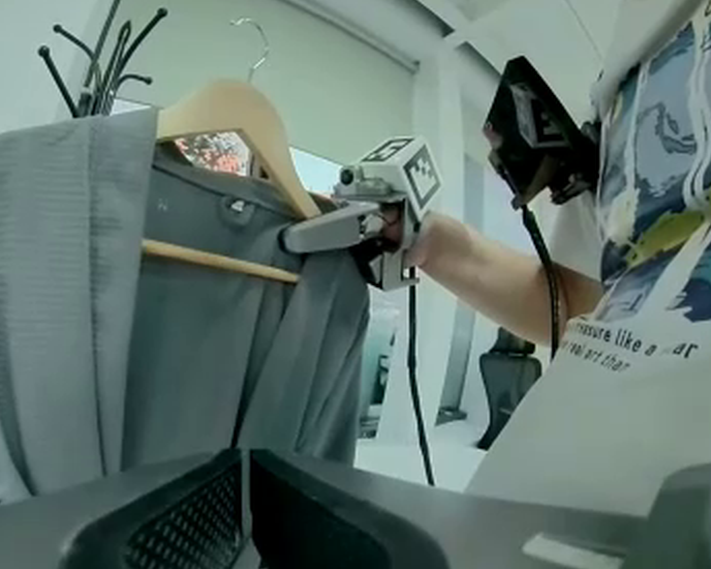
what depth is the spot at pixel <331, 410> at

34.0 centimetres

Compute the norm of the vector from the spot at pixel <141, 56> to the spot at pixel <416, 228>.

120.8 centimetres

whats closer to the camera the spot at pixel <153, 54> or the spot at pixel <416, 228>

the spot at pixel <416, 228>

What is the depth separation between the spot at pixel <141, 118> and the spot at pixel <488, 195>, the farther of the two?

231.3 centimetres

camera to the spot at pixel <389, 83> distance pls

163.0 centimetres

i need the depth for the spot at pixel <141, 56>

81.4 centimetres

